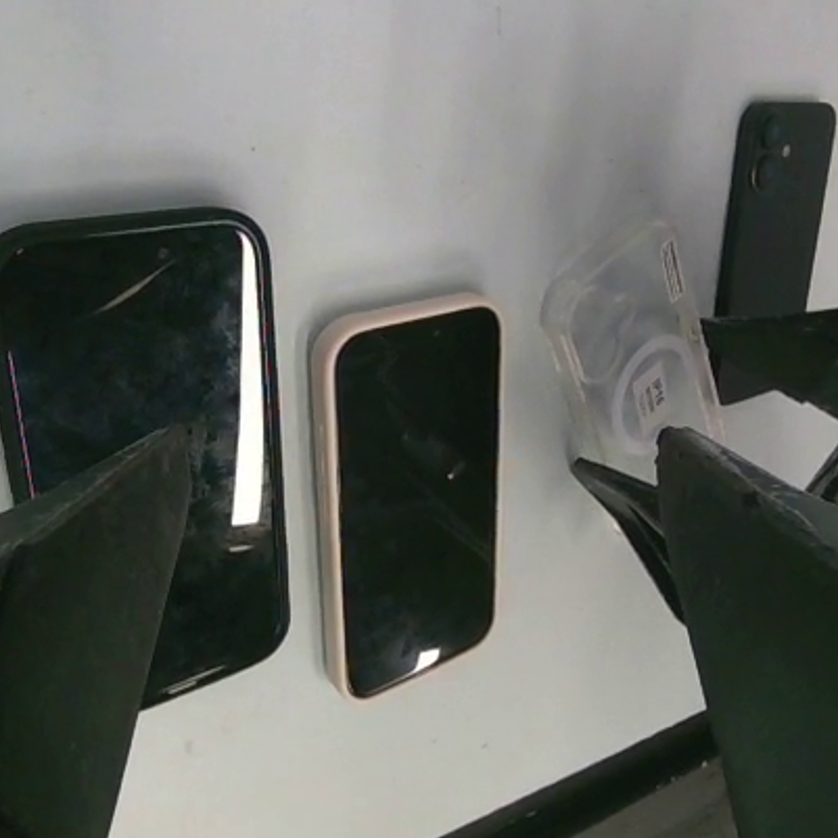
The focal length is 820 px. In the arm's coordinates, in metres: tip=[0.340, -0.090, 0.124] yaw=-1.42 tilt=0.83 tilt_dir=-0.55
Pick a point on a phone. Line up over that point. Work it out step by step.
Phone: at (406, 383)
Spot straight below the gripper: (212, 329)
Error right in the image ≈ 0.066 m
Error up in the image ≈ -0.030 m
Image right, in the arm's axes = (cos(yaw), sin(yaw)) = (cos(-1.42), sin(-1.42)) = (0.150, -0.989)
Image up, in the arm's axes = (-sin(yaw), cos(yaw)) = (0.989, 0.150)
Move = error right × image right + error up × image up = 0.066 × (0.150, -0.989) + (-0.030) × (0.989, 0.150) = (-0.020, -0.070) m
Target = tip + move = (0.340, -0.090) + (-0.020, -0.070) = (0.320, -0.160) m
Length of the move = √((-0.020)² + (-0.070)²) = 0.073 m
Already lined up (within 0.02 m)? 0.073 ≥ 0.02, so no
